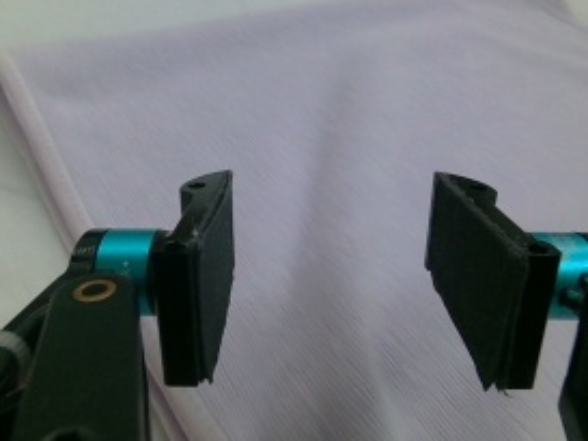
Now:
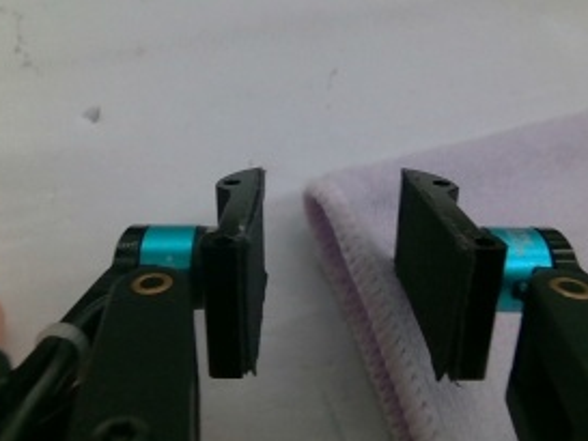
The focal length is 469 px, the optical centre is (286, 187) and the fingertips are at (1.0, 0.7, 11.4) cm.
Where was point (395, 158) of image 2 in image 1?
[57, 38]
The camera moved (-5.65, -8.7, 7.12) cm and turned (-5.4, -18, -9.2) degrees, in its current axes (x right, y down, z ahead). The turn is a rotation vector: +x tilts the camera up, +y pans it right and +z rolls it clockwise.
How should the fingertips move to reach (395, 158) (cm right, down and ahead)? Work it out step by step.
Match in image 1: (57, 38)
Lens distortion: small
Without the rotation = (57, 38) rotated by (5.4, 18, 9.2) degrees = (242, -19)
Shift in y = -19 - 158 = -177 px
Pixels from centre = -19 - 187 = -206 px
Depth = (focal length · move down - pixels from centre · move ahead) / shift = (469 · (-8.7) - (-206) · 7.12) / (-177) = (-4080.3 - (-1466.72)) / (-177) = -2613.58 / (-177) = 14.8 cm
Right of the camera = (x - centre x) · depth / focal length = (395 - 286) · 14.8 / 469 = 3.4 cm
Down from the camera = (y - centre y) · depth / focal length = (158 - 187) · 14.8 / 469 = -0.9 cm
Offset = (right, down, depth) - fingertips = (3.4, -0.9, 14.8) - (1.0, 0.7, 11.4) = (2.4, -1.6, 3.4) cm
Between the fingers? no
